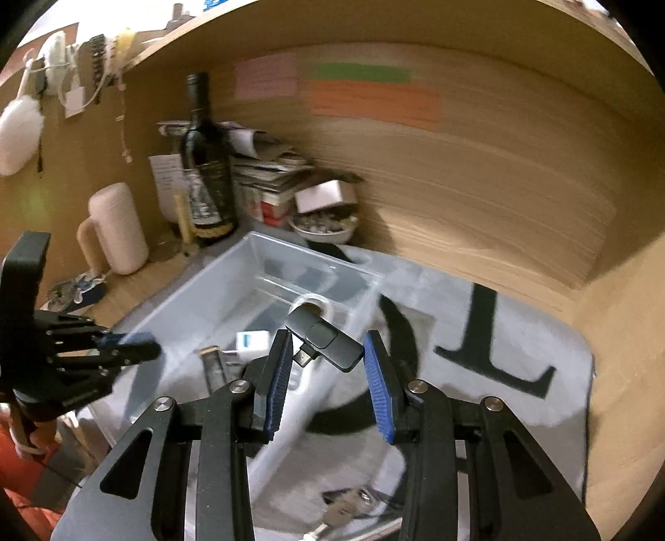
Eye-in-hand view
Find the distance between the surface at 146,102 and the camera. Measure in cm. Looks like 29.8 cm.
From the camera, how far is the surface at 275,282? Measure in cm. The depth is 31.9 cm.
i need the depth for the surface at 300,87
Measure in cm. About 34.5 cm from the camera.
Depth estimate for the surface at 517,293, please. Measure in cm. 34.7 cm or so.
please estimate depth for the surface at 240,94
Measure in cm. Roughly 39.8 cm from the viewpoint.
